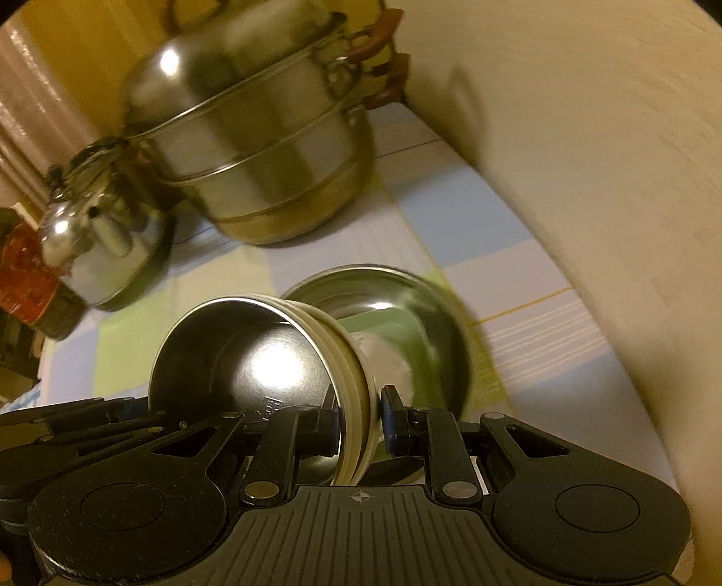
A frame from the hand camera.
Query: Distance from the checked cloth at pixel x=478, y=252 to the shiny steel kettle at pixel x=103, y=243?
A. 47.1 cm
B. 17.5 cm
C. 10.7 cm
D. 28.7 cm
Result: A
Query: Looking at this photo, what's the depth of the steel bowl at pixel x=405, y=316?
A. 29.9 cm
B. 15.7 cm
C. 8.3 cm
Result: A
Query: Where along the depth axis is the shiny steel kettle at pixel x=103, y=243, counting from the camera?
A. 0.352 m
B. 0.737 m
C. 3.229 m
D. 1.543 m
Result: A
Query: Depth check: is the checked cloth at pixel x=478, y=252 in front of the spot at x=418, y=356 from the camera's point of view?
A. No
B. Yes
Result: A
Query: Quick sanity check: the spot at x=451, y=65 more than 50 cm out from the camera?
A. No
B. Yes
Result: A
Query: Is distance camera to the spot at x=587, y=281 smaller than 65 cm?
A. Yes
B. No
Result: A
